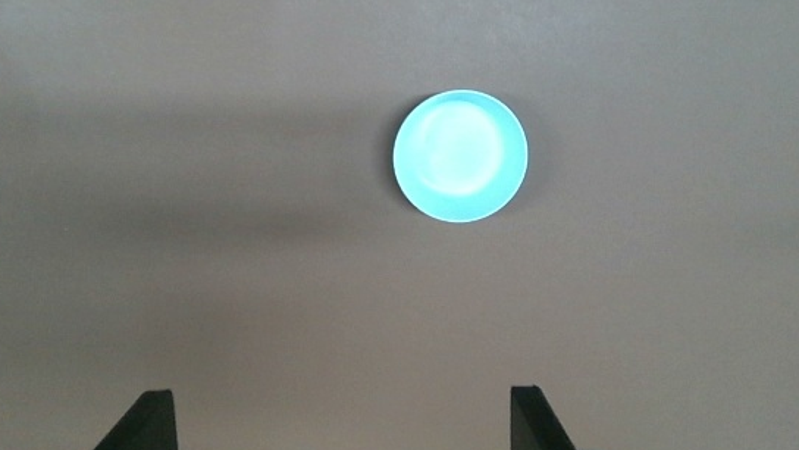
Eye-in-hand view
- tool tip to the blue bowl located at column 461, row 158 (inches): 15.6
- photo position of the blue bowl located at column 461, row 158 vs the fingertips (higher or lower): higher
